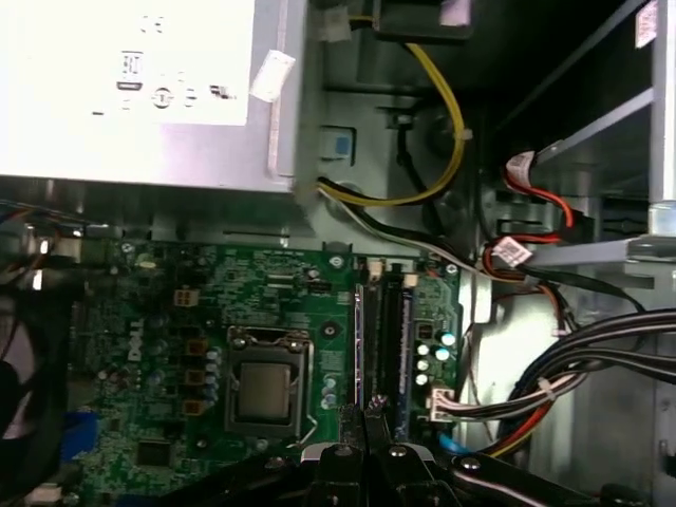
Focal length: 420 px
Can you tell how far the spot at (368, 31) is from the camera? 206 millimeters.
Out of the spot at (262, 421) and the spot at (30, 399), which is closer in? The spot at (30, 399).
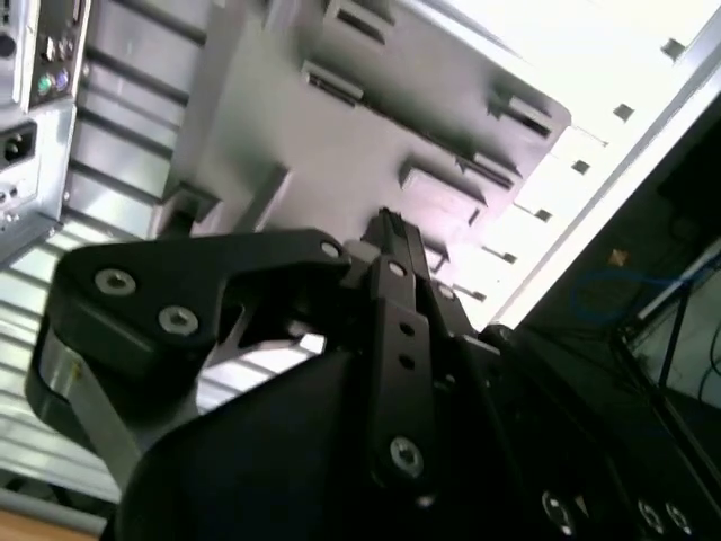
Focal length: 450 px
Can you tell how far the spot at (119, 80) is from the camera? 279 millimeters.
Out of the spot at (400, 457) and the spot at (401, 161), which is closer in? The spot at (400, 457).
